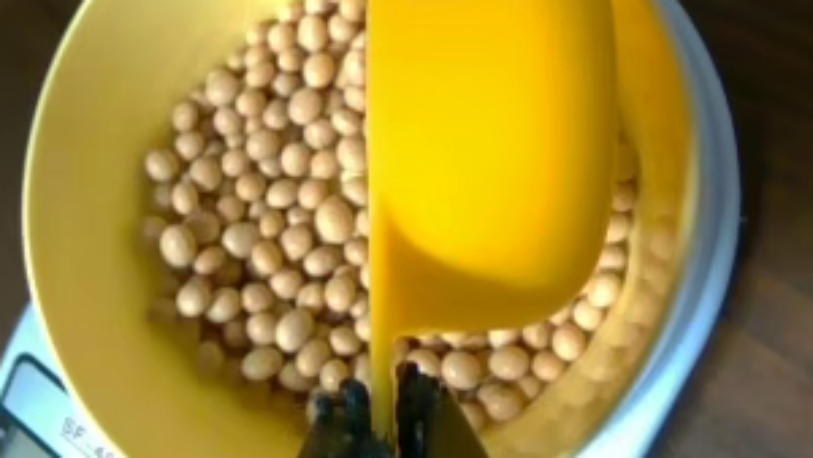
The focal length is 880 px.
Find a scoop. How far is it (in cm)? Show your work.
Position in the image: (489, 25)
Opposite edges: (370, 156), (614, 150)
Size in the image = √((614 − 370)² + (156 − 150)²) = 244 px
True size ≈ 3.1 cm
Depth = focal length × true size ÷ size in the image = 880 × 3.1 ÷ 244 = 11.2 cm
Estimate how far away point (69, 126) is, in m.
0.178
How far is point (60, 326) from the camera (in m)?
0.165
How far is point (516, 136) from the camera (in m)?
0.106
